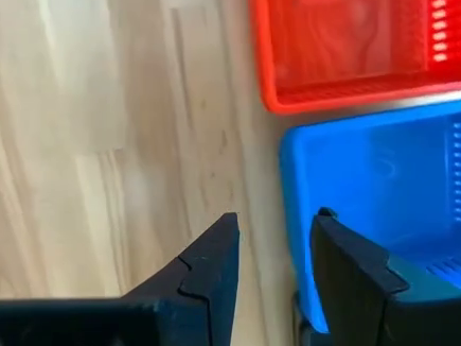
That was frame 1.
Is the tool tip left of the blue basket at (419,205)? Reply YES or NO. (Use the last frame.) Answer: YES.
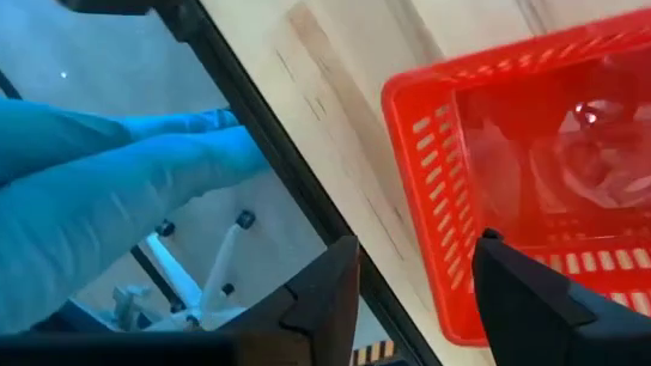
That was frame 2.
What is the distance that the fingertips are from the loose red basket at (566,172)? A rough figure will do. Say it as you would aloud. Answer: Eleven centimetres.
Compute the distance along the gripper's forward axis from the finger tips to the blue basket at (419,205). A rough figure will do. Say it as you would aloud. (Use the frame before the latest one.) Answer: Nineteen centimetres.
